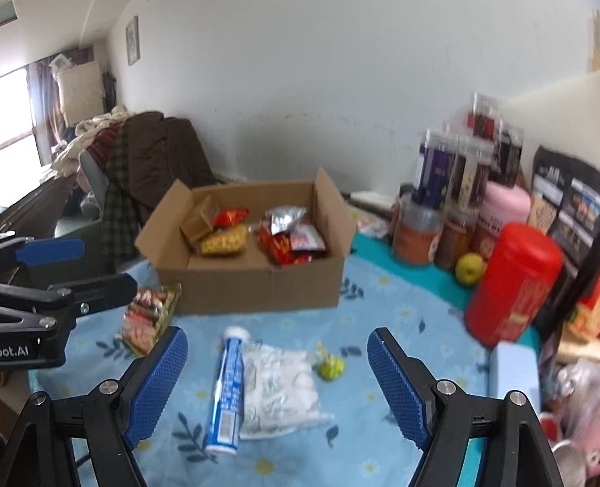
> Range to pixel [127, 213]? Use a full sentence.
Seen from the camera, pixel [127, 213] lies at a depth of 76.1 centimetres.
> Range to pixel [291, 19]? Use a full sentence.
Seen from the camera, pixel [291, 19] lies at a depth of 60.0 centimetres.
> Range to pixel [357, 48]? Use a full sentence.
Seen from the camera, pixel [357, 48] lies at a depth of 53.3 centimetres.
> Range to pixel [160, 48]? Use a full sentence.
Seen from the camera, pixel [160, 48] lies at a depth of 113.5 centimetres.
